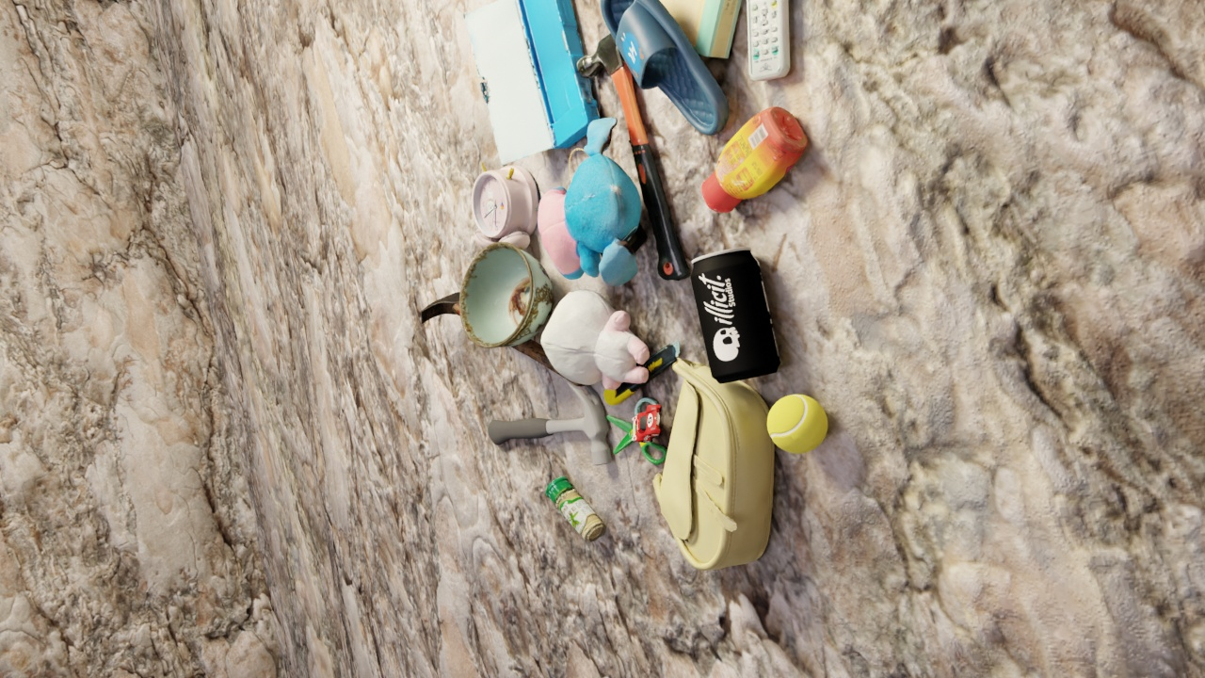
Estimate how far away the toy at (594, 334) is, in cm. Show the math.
Opposite edges: (541, 344), (647, 345)
Real size ≈ 14.4 cm
Apparent size = √((647 − 541)² + (345 − 344)²) = 106 px
Focal length ≈ 860 px
Depth = focal length × real size / apparent size = 860 × 14.4 / 106 = 116.8 cm
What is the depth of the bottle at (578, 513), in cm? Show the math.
Opposite edges: (552, 480), (598, 537)
Real size ≈ 11.1 cm
Apparent size = √((598 − 552)² + (537 − 480)²) = 73 px
Depth = focal length × real size / apparent size = 860 × 11.1 / 73 = 130.8 cm
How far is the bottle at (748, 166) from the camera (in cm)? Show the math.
Opposite edges: (795, 117), (707, 205)
Real size ≈ 14.0 cm
Apparent size = √((795 − 707)² + (205 − 117)²) = 124 px
Depth = focal length × real size / apparent size = 860 × 14.0 / 124 = 97.1 cm
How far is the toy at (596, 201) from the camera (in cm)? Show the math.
Opposite edges: (605, 117), (610, 286)
Real size ≈ 22.0 cm
Apparent size = √((610 − 605)² + (286 − 117)²) = 169 px
Depth = focal length × real size / apparent size = 860 × 22.0 / 169 = 112.0 cm
